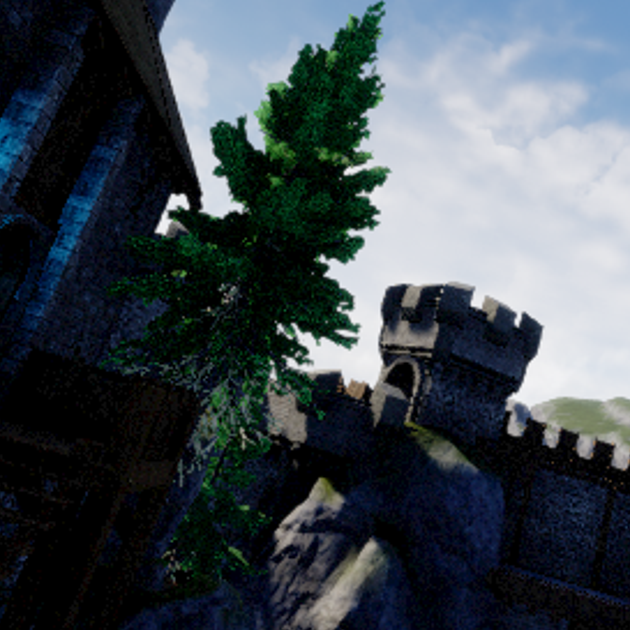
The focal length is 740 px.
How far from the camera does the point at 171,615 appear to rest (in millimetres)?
13075

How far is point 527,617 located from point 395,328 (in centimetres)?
1486

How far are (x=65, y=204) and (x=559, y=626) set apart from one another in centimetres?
2674

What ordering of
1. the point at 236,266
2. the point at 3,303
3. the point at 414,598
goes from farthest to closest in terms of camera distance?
the point at 414,598 → the point at 236,266 → the point at 3,303

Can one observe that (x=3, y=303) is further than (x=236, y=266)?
No

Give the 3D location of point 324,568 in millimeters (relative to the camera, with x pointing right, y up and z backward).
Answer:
(683, -9559, -30562)

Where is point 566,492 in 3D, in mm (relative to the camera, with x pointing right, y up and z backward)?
(13293, -9078, -38400)

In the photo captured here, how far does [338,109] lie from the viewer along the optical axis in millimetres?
16263

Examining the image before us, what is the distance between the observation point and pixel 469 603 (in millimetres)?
30559

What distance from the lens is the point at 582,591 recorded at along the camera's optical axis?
106ft

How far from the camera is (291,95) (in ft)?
54.8

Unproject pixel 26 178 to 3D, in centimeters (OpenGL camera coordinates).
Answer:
(-426, 216, -1191)

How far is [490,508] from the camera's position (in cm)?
3254

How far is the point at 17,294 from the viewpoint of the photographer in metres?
13.1

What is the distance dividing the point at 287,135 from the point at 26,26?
7.98 meters

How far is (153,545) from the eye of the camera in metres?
19.8

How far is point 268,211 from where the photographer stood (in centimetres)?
1527

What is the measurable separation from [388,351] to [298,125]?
23.6 m

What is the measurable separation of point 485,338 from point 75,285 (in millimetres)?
24770

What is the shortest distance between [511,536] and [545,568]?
2.32 metres

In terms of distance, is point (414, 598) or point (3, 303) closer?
point (3, 303)

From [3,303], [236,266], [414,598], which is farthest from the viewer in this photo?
[414,598]
